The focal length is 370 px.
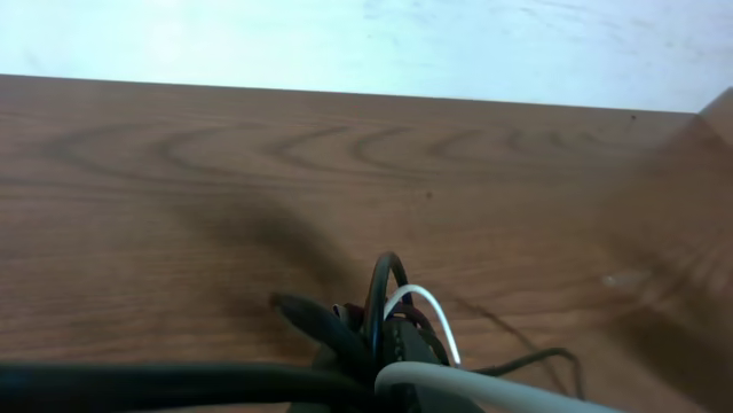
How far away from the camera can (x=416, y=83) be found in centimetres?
50.2

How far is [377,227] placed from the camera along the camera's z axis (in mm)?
381

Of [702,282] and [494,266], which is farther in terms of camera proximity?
[702,282]

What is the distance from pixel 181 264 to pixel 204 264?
1.7 cm

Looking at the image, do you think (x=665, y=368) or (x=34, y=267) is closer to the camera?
(x=34, y=267)

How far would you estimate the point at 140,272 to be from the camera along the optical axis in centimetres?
29.2

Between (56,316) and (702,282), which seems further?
(702,282)

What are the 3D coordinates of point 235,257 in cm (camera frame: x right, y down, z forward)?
(-11.5, 4.2, 32.0)

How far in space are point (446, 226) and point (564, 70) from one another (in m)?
0.339

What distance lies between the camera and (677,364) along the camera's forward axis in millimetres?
390

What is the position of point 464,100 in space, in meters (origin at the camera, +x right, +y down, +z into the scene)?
(0.142, -0.161, 0.553)

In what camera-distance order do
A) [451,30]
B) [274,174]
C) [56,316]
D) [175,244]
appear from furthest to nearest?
[451,30] > [274,174] > [175,244] > [56,316]

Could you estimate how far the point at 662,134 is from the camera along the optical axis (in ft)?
2.222

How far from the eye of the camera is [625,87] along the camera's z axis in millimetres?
629

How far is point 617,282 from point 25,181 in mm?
602

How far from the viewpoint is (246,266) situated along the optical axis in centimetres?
31.9

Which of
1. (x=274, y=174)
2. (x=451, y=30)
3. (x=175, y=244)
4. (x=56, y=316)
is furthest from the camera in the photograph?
(x=451, y=30)

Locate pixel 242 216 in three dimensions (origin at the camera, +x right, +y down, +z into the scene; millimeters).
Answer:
(-118, 7, 345)

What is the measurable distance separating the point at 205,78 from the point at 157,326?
0.920 feet

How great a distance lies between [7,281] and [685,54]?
87.6cm

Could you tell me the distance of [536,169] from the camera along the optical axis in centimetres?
51.1

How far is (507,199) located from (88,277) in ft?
1.413

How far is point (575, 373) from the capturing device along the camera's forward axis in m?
0.350
